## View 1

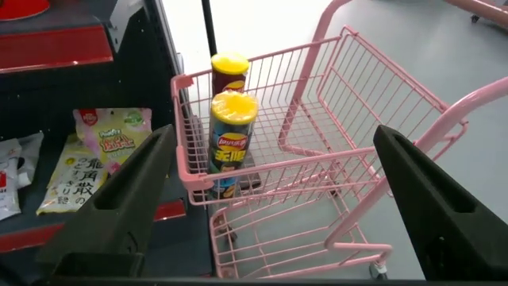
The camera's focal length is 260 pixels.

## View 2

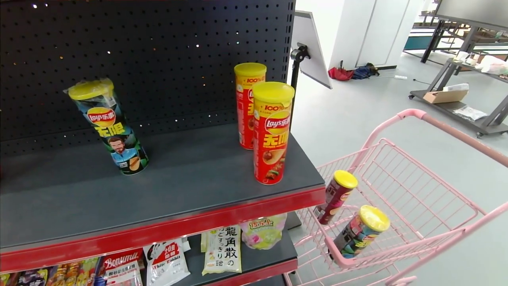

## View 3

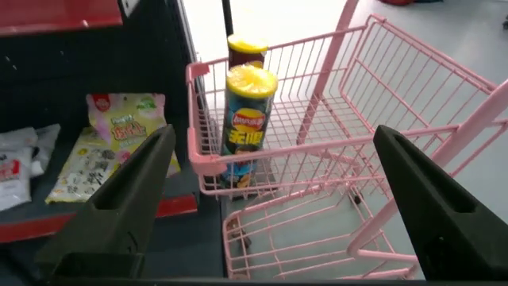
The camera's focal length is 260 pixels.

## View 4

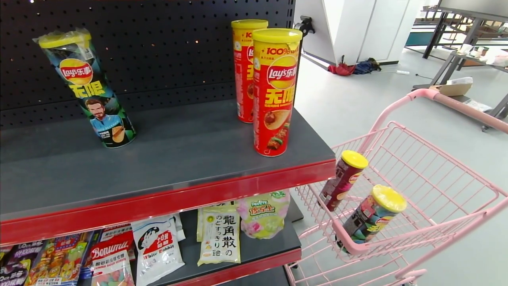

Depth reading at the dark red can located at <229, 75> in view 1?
0.466 m.
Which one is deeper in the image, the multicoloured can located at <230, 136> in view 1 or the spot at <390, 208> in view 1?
The spot at <390, 208> in view 1.
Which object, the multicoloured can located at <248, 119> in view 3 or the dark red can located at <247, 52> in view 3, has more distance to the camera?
The dark red can.
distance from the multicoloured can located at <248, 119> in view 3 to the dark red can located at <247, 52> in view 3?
0.140 m.
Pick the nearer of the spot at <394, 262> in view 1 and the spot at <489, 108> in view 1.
The spot at <394, 262> in view 1.
